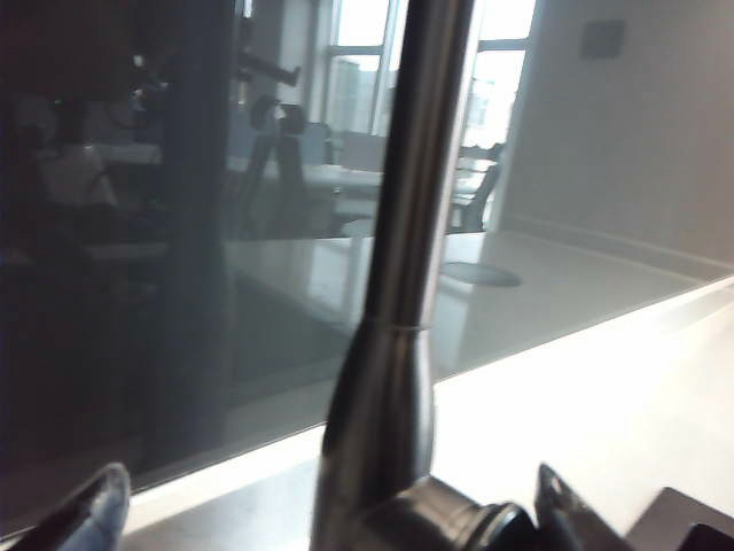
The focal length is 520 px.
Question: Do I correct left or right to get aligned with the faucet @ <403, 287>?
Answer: Right, as far as I can tell.

